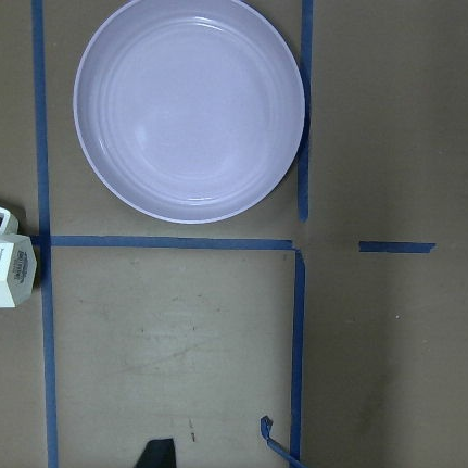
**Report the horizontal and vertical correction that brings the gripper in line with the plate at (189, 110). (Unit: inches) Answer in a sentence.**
Translate 4.2in to the left and 6.5in up.

